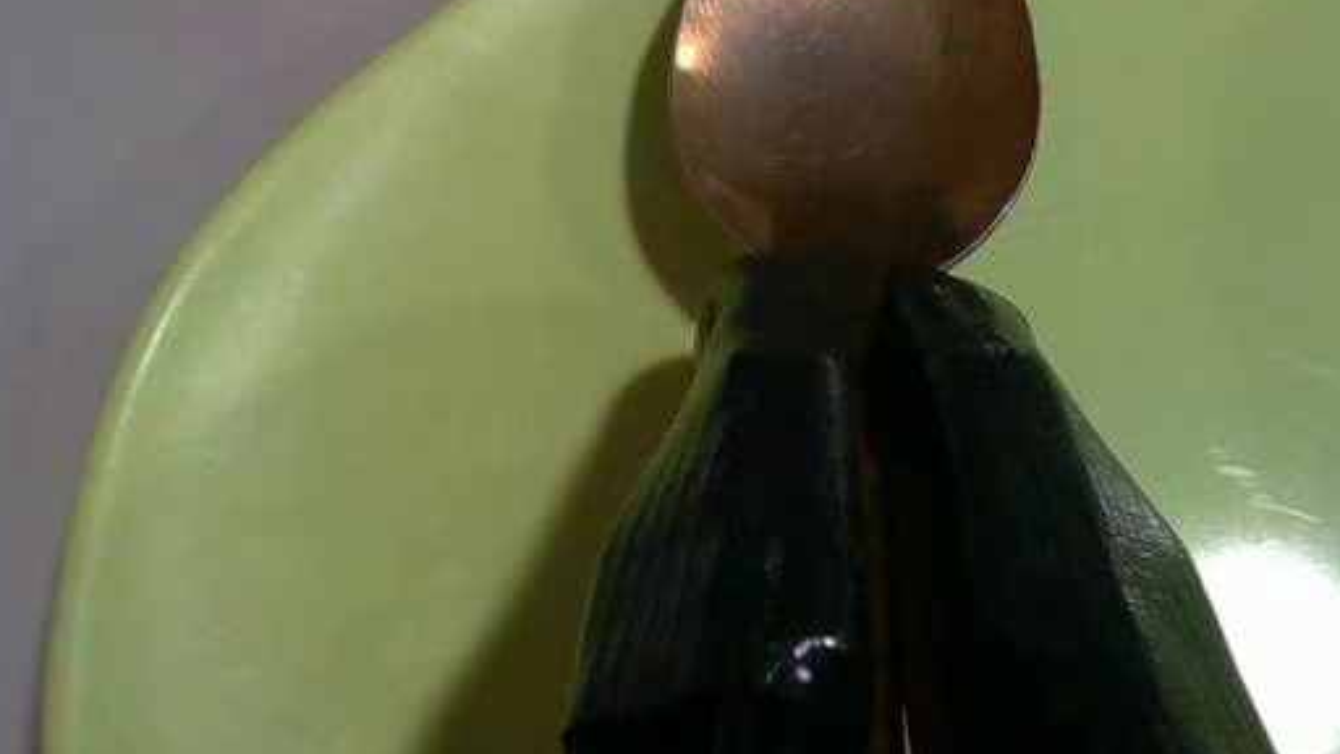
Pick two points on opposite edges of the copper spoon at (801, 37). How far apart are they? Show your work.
Real size ≈ 4.0 cm
Edge pixels: (675, 24), (1037, 63)
Size in the image = √((1037 − 675)² + (63 − 24)²) = 364 px
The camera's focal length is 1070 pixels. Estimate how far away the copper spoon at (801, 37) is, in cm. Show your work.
Depth = focal length × real size ÷ size in the image = 1070 × 4.0 ÷ 364 = 11.8 cm
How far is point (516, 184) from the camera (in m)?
0.118
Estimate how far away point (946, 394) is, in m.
0.075
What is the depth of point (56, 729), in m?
0.096
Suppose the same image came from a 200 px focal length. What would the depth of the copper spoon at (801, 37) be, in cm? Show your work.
Depth = focal length × real size ÷ size in the image = 200 × 4.0 ÷ 364 = 2.2 cm
